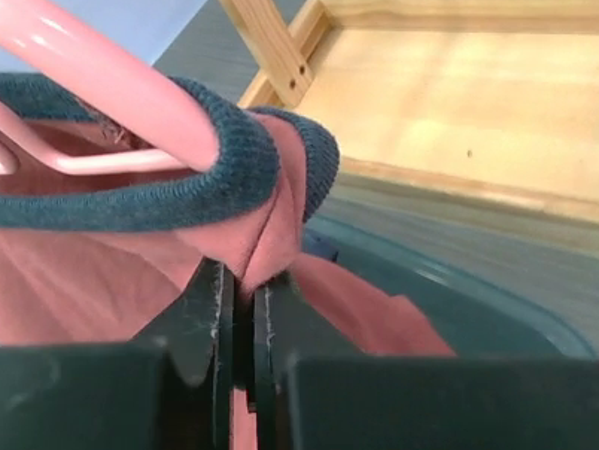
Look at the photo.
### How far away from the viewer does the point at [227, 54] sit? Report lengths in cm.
77.2

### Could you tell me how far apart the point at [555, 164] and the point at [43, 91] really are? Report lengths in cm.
45.2

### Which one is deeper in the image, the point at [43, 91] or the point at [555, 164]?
point at [555, 164]

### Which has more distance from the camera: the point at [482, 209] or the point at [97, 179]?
point at [482, 209]

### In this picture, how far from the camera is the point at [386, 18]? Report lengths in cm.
64.3

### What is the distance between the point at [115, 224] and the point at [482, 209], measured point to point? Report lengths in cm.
37.5

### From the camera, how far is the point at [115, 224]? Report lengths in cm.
12.7

